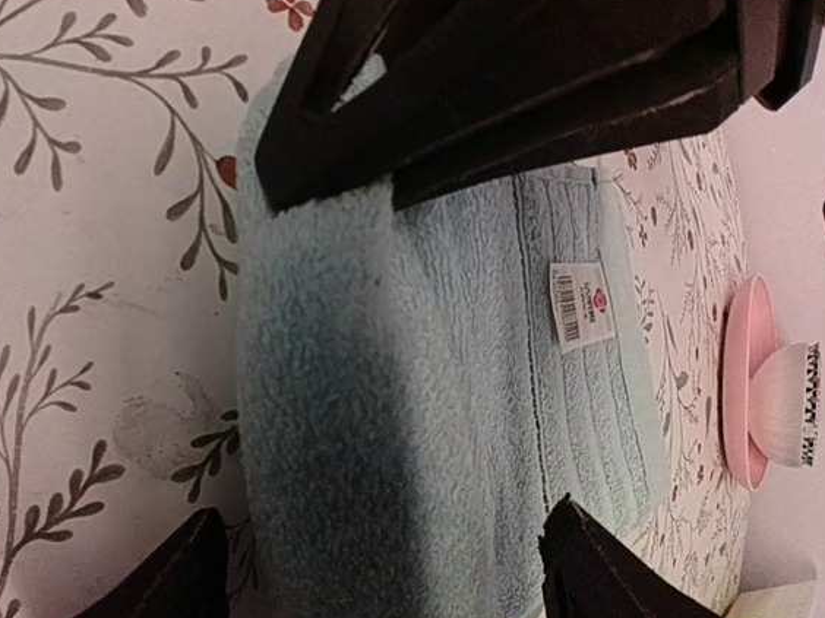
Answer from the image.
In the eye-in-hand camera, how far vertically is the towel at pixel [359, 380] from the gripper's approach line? Should be 3.7 centimeters up.
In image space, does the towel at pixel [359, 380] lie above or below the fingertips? The towel at pixel [359, 380] appears above the fingertips in the image.
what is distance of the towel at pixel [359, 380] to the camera The towel at pixel [359, 380] sits about 8.1 centimeters away.
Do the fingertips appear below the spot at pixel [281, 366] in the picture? Yes.
